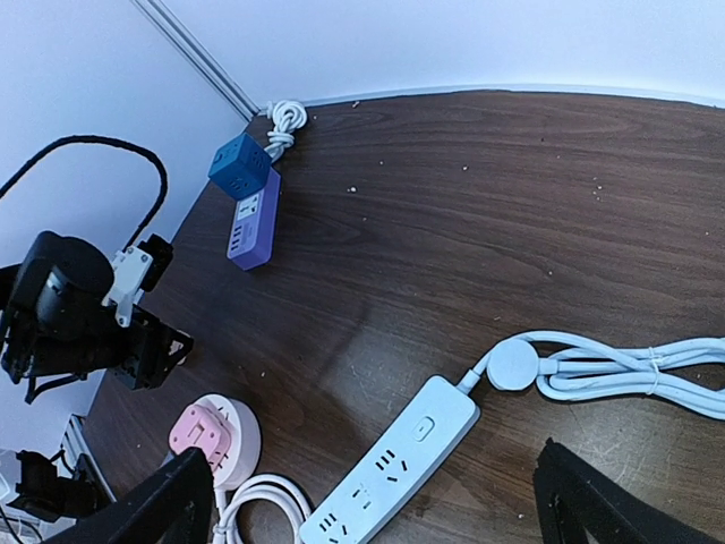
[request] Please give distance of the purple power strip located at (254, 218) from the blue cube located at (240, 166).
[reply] 70 mm
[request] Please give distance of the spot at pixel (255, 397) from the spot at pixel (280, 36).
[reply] 533 mm
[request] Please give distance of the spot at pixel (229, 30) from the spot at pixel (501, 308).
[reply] 627 mm
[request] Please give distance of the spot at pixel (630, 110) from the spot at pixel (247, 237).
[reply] 475 mm
